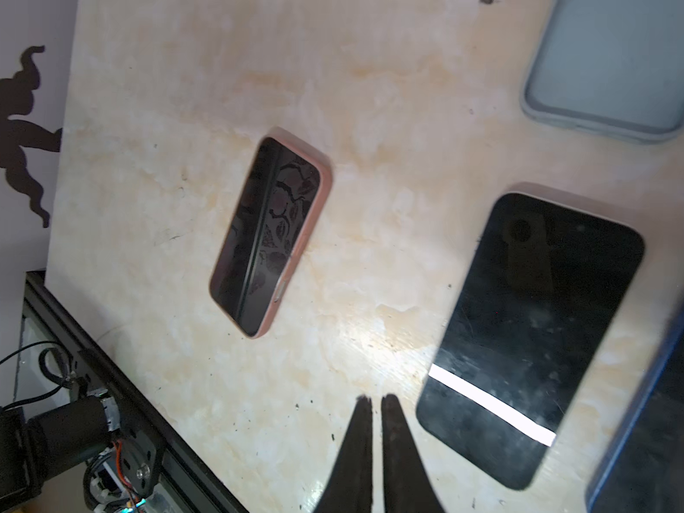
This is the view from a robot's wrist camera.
- the dark phone near column 555, row 263 in-plane TCP correction: 95 mm to the right; 12 mm up
- jaw tips to the dark phone near column 555, row 263 forward along the gripper's axis: 68 mm
